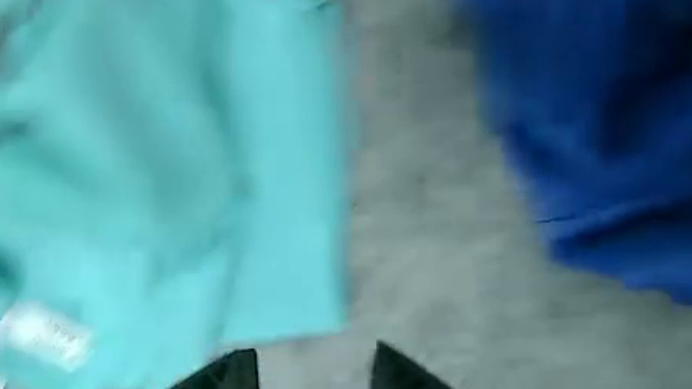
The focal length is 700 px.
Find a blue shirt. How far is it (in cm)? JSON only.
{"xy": [646, 78], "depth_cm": 20.6}
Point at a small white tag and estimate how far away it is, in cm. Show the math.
Pixel: (36, 336)
Edges: (4, 317), (89, 350)
Size in pixels = √((89 - 4)² + (350 - 317)²) = 91 px
Real size ≈ 3.3 cm
Depth = focal length × real size / size in pixels = 700 × 3.3 / 91 = 25.4 cm
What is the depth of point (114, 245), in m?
0.234
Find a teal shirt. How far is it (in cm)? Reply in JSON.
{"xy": [70, 154], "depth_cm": 21.3}
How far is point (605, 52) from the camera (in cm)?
20.2
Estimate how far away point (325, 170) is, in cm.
23.3
